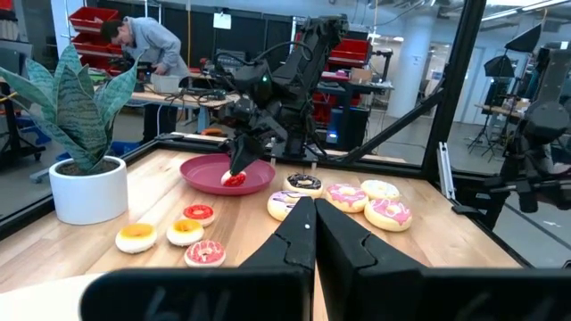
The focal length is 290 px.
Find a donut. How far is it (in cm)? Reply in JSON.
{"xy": [387, 213], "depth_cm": 49.4}
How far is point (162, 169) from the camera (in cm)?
62.6
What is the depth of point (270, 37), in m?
3.95
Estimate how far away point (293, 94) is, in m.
0.64
